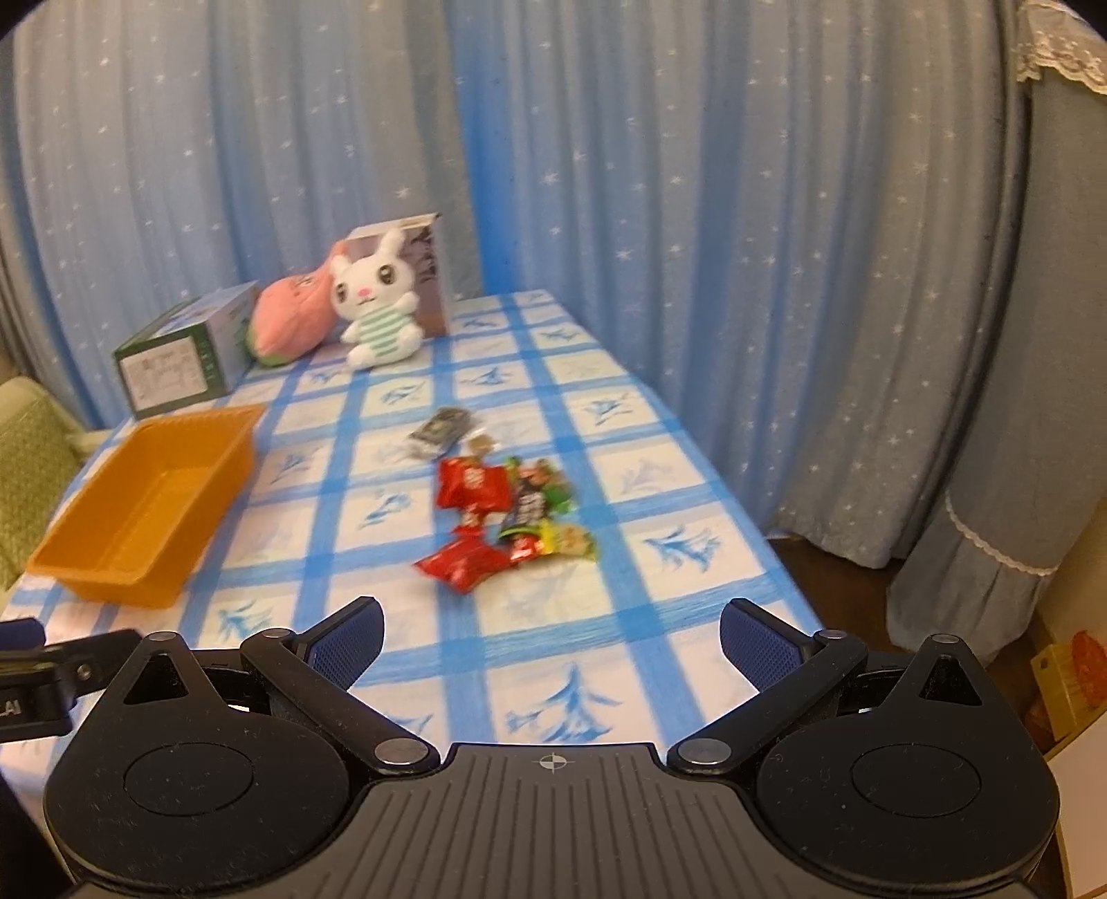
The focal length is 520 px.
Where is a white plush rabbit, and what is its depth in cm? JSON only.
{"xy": [374, 298], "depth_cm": 65.2}
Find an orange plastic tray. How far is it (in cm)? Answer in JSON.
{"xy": [129, 541], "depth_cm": 43.0}
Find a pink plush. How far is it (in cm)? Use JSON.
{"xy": [294, 317], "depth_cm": 70.7}
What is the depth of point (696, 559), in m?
0.378
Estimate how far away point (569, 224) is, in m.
0.876
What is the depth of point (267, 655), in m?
0.076
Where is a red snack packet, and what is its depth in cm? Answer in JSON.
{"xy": [463, 563], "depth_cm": 35.2}
